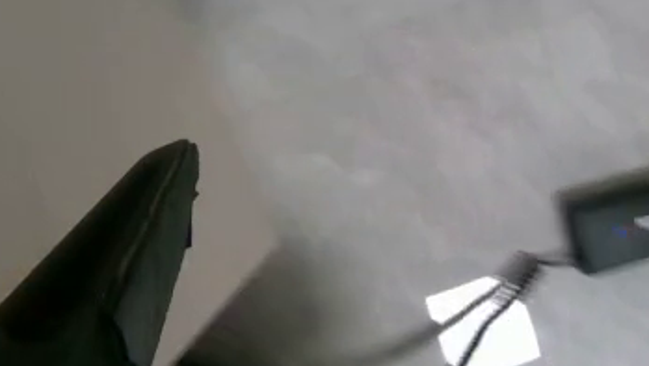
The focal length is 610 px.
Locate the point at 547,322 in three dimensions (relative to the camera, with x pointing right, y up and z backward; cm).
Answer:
(29.5, -18.4, -78.1)

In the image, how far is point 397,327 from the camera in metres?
0.794

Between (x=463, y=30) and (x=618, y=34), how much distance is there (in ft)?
0.673

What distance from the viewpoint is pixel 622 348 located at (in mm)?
779

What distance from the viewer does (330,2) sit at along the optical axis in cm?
77.9

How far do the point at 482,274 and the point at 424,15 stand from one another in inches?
13.52

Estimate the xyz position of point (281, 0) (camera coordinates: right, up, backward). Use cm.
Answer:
(-5.2, 23.1, -78.0)

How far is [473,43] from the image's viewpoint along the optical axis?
77.5 centimetres

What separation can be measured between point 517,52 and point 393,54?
163mm

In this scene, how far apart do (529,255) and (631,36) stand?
1.047 ft

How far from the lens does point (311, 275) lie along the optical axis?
0.797m

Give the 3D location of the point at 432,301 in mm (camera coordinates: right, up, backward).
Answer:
(142, -155, -789)

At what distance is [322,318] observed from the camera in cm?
80.0

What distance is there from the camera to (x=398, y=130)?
2.567 feet

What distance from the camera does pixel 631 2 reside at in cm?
76.2

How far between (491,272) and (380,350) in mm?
178

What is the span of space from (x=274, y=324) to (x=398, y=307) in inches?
6.39

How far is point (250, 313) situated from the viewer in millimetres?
802
